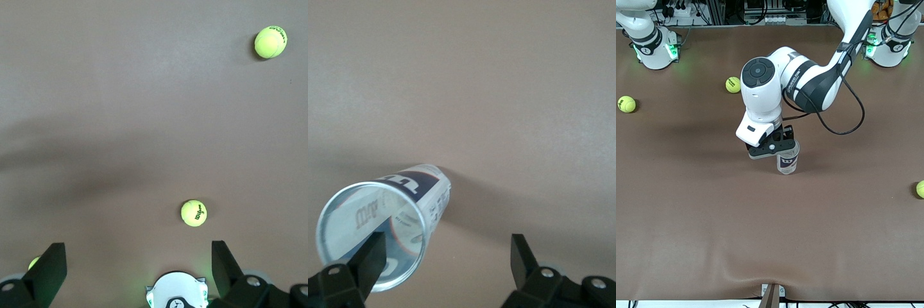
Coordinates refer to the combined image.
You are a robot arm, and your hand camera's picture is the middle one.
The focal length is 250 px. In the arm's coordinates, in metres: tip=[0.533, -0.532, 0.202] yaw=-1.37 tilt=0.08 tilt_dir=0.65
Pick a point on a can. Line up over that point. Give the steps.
Can: at (387, 214)
Where the gripper would land: (462, 196)
Offset right in the image ≈ -0.077 m
Offset up in the image ≈ -0.001 m
Image right, in the arm's axes = (cos(yaw), sin(yaw)) = (cos(-1.37), sin(-1.37)) = (0.199, -0.980)
Image up, in the arm's axes = (-sin(yaw), cos(yaw)) = (0.980, 0.199)
Move = offset right · image right + offset up · image up = -0.077 · (0.199, -0.980) + (-0.001) · (0.980, 0.199) = (-0.016, 0.075) m
New position = tip + move = (0.533, -0.532) + (-0.016, 0.075) = (0.517, -0.457) m
Distance to move = √((-0.016)² + 0.075²) = 0.077 m
Already lined up (within 0.02 m)? 0.077 ≥ 0.02, so no
